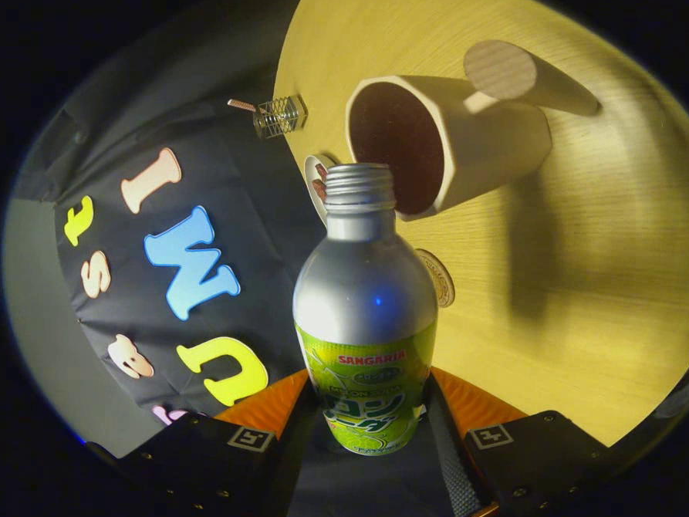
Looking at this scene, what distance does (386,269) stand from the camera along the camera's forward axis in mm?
87

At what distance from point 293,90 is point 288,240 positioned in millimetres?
470

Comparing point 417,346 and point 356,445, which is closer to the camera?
point 417,346

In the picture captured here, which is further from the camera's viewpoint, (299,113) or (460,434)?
(299,113)

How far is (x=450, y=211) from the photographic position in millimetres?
231

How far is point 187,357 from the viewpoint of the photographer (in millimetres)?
667

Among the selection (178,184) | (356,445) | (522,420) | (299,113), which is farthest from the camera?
(178,184)

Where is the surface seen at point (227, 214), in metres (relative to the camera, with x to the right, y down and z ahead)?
(-0.355, -0.153, 0.702)

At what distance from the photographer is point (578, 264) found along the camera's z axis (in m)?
0.121

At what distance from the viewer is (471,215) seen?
0.207m

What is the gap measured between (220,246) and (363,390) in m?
0.725

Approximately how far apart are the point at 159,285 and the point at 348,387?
0.833 m

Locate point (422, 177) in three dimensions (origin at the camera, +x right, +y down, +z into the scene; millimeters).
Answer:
(41, -51, 125)

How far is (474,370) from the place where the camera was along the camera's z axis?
31.1 centimetres

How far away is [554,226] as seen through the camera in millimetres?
130

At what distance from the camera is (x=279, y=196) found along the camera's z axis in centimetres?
72.7

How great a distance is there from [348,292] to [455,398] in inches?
3.14

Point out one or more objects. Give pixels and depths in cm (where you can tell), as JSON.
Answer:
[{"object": "wooden table", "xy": [603, 293]}, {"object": "round patterned coaster", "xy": [441, 282], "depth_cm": 30.2}, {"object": "silver metal bottle", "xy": [364, 293], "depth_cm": 8.3}, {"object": "black cloth wall", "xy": [194, 154], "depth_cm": 67.7}, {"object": "beige cup", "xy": [480, 150]}]
